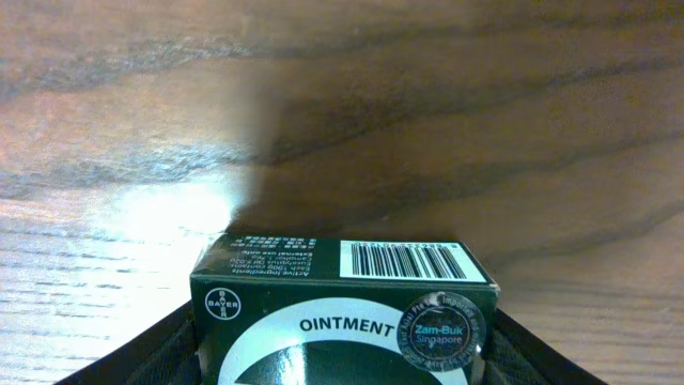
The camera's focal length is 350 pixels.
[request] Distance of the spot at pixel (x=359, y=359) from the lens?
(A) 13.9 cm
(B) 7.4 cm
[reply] (B) 7.4 cm
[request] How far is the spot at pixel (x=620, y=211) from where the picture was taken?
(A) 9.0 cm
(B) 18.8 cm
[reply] (A) 9.0 cm
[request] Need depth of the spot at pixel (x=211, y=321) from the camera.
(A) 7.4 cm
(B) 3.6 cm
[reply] (A) 7.4 cm
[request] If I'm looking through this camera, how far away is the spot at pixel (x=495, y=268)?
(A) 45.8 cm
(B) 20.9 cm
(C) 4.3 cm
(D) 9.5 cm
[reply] (D) 9.5 cm
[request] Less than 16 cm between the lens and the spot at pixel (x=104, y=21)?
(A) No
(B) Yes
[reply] (B) Yes
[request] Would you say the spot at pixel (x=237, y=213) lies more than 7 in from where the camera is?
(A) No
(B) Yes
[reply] (A) No
